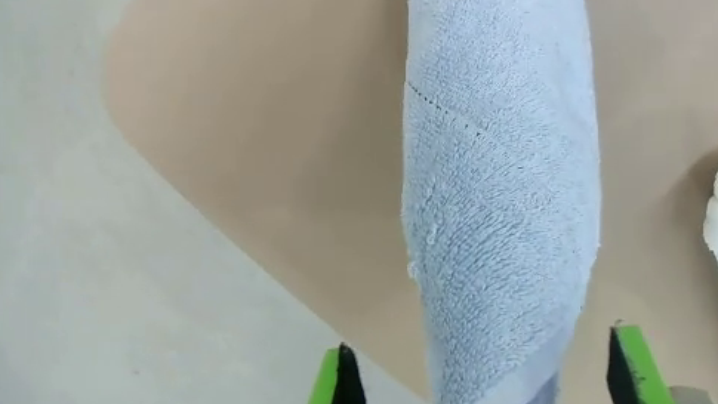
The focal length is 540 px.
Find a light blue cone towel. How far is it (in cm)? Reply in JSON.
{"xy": [504, 141], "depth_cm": 14.0}
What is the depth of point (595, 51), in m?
0.26
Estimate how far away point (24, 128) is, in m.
1.17
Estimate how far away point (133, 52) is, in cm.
25.9
